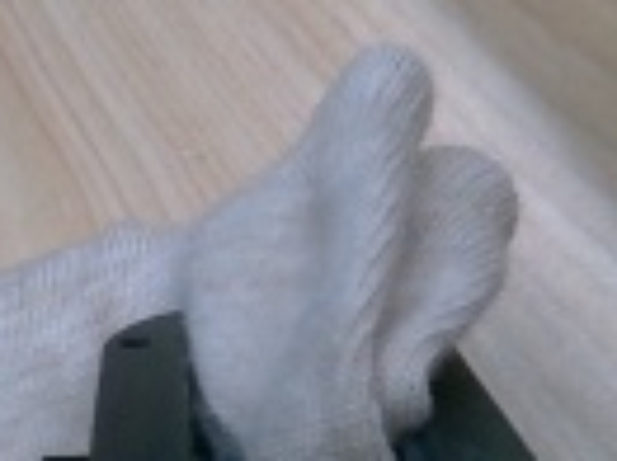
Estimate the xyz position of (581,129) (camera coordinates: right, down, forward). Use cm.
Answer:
(3.8, -1.4, 15.1)

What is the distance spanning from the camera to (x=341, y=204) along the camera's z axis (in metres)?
0.086

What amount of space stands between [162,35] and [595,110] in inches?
2.75

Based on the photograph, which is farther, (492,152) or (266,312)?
(492,152)

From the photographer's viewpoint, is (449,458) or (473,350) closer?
(449,458)

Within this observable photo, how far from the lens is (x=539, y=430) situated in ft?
0.412

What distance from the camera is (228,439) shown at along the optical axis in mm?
83

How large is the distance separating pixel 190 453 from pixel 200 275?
0.072 feet

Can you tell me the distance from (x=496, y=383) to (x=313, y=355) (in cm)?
5.5

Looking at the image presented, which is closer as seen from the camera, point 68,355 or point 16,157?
point 68,355

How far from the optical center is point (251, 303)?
0.087 meters

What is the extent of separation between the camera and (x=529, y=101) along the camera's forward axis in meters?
0.155

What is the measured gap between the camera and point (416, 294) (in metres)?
0.085

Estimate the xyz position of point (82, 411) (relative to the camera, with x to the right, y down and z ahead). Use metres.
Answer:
(-0.023, 0.018, 0.100)

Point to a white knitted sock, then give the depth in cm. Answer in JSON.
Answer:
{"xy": [270, 308], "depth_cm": 8.6}

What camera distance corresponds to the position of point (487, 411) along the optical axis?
81 millimetres

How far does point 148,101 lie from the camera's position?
0.165m

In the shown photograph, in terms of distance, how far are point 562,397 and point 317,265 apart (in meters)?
0.055
